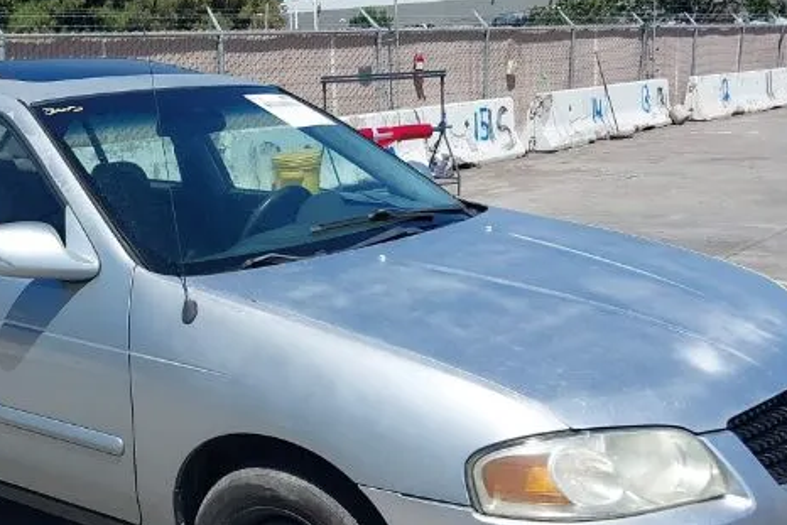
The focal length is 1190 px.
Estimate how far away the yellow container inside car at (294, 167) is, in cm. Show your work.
Edge pixels: (272, 170), (321, 170)
Real span ≈ 17.0 cm
Span in the image = 321 - 272 = 49 px
Distance = focal length × real span / span in the image = 1190 × 17.0 / 49 = 412.9 cm
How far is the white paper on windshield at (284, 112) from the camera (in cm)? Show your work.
Edge pixels: (245, 96), (334, 122)
Real span ≈ 34.8 cm
Span in the image = √((334 - 245)² + (122 - 96)²) = 93 px
Distance = focal length × real span / span in the image = 1190 × 34.8 / 93 = 445.3 cm
